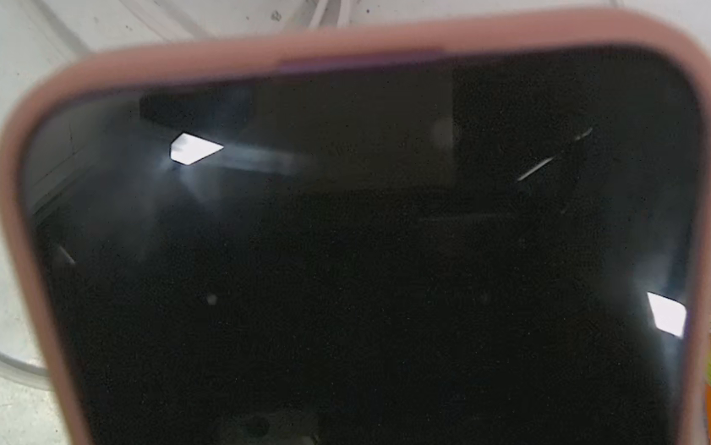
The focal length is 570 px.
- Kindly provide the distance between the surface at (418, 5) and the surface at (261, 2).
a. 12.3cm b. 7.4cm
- b
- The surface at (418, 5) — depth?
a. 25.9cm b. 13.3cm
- a
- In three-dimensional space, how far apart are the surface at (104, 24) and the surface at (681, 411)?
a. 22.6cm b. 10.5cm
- a
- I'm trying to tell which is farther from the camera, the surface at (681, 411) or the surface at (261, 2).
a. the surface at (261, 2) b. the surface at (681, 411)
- a
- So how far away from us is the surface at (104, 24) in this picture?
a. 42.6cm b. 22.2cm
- b
